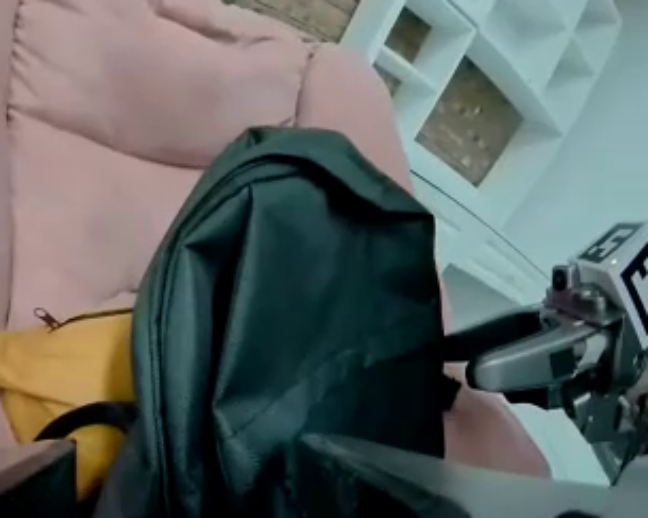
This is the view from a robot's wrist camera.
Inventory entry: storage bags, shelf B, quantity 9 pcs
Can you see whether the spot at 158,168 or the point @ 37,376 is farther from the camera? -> the spot at 158,168
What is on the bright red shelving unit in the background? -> The shelving unit in the background is white, not bright red, and the compartments in view look empty.
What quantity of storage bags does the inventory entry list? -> The entry lists 9 pcs of storage bags.
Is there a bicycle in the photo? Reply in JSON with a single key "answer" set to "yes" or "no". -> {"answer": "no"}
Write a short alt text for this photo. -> Dark backpack on a pink chair
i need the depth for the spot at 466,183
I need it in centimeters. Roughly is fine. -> about 167cm
